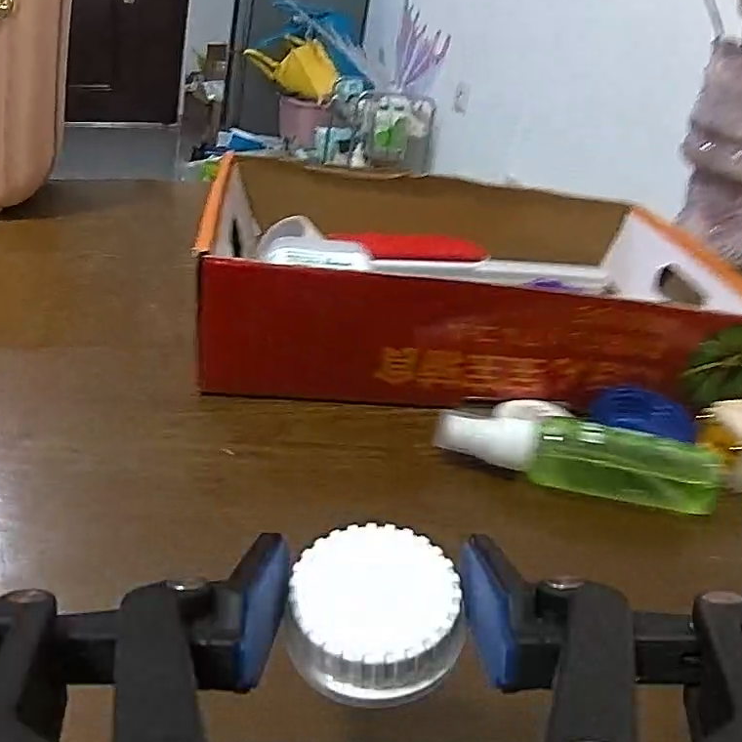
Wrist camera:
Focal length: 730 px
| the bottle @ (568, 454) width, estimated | 0.032 meters. |
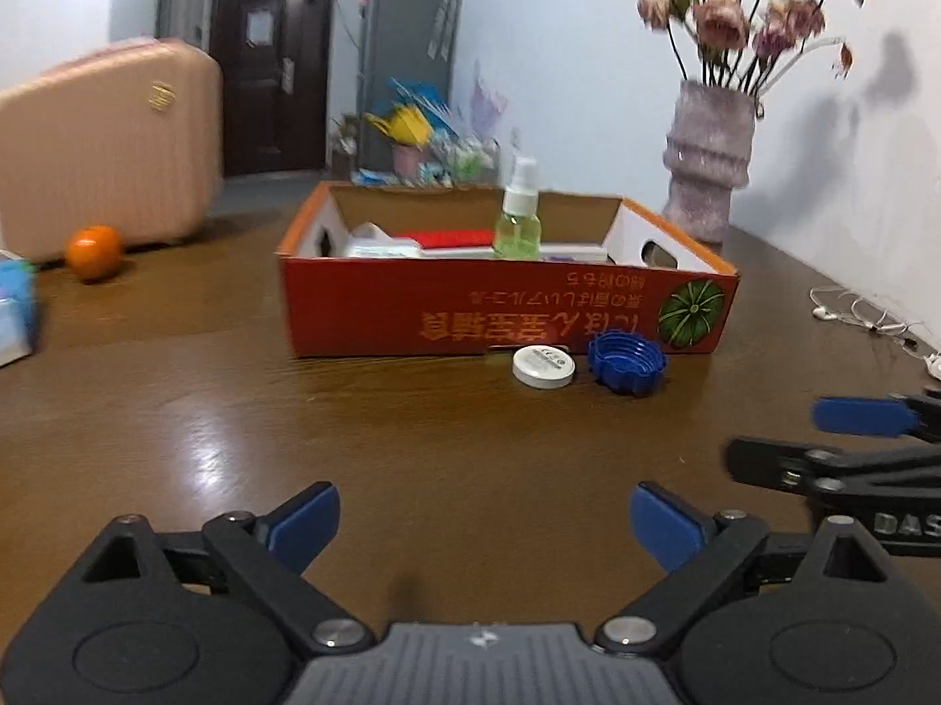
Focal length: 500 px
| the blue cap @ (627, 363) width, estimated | 0.054 meters. |
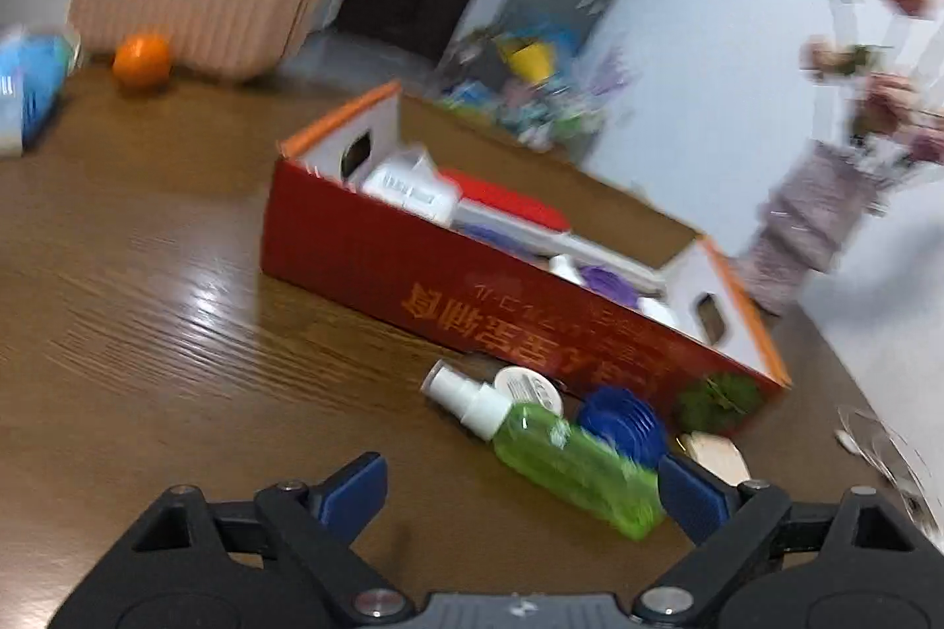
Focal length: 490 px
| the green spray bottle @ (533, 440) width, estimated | 0.033 meters. |
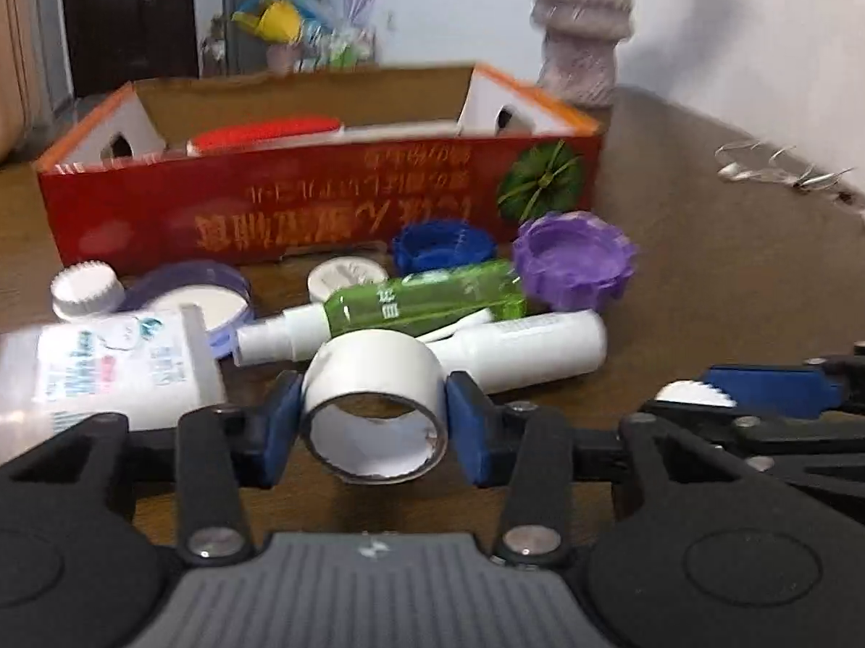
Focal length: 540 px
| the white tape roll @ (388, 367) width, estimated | 0.036 meters. |
